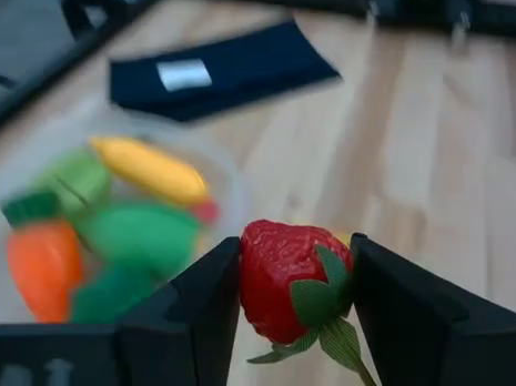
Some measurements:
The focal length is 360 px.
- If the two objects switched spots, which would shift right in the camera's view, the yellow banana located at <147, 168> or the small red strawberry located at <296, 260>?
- The yellow banana
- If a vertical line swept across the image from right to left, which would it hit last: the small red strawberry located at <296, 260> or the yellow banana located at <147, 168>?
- The yellow banana
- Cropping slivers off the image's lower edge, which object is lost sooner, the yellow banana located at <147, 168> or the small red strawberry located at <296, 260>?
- The small red strawberry
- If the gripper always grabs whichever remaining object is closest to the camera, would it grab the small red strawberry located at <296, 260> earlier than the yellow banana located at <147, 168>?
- Yes
